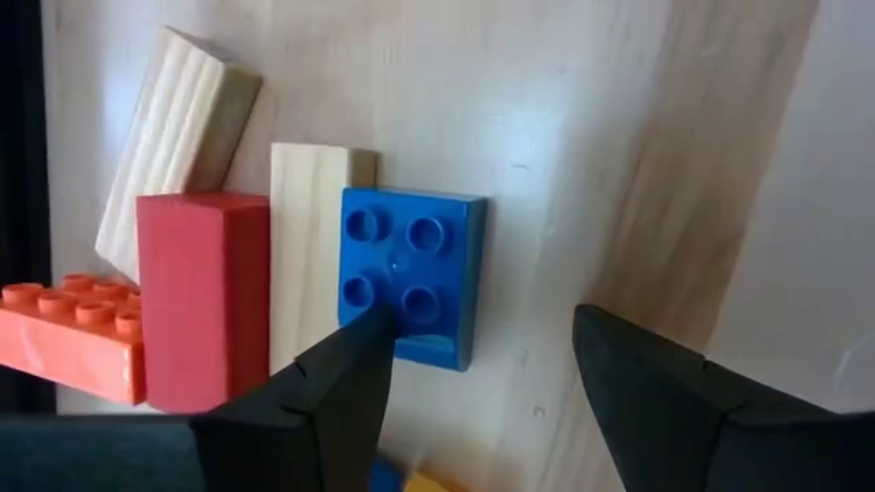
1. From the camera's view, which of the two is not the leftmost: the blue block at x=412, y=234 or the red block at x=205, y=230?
the blue block
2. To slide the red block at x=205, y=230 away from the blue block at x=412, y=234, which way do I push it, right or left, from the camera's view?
left
